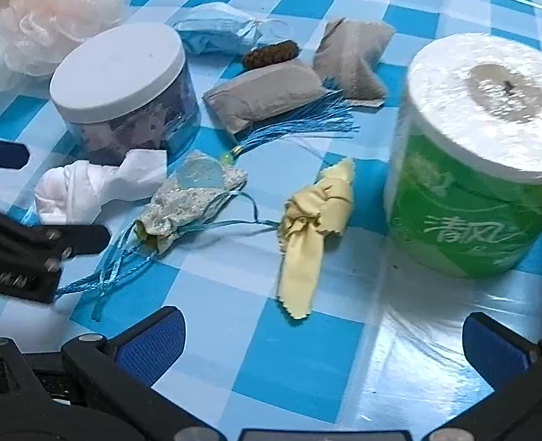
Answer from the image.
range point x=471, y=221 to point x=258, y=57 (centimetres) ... 21
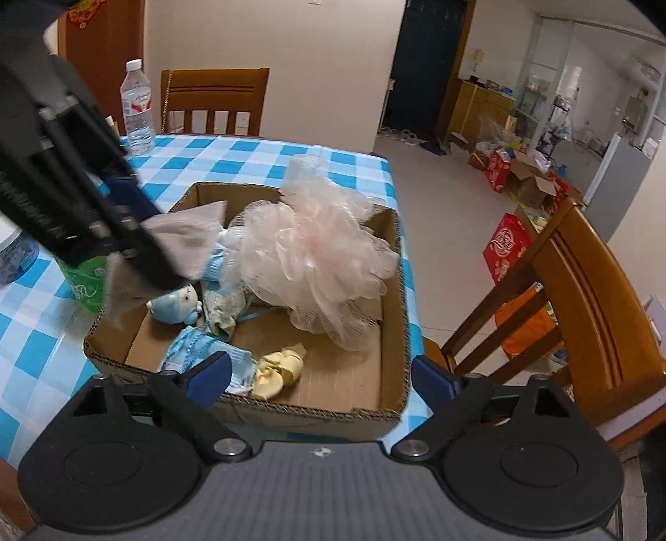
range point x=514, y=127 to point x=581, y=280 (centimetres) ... 376
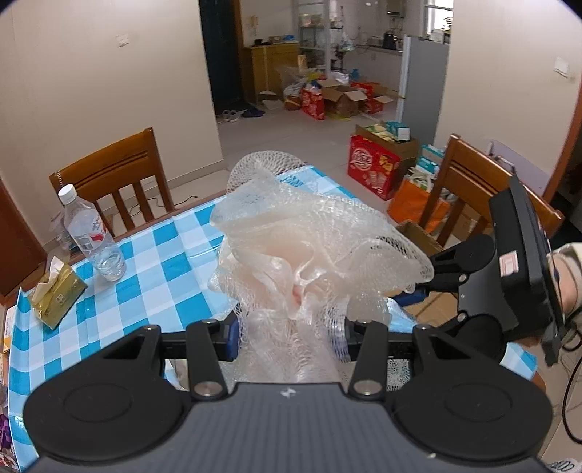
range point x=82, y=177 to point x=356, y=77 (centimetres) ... 448
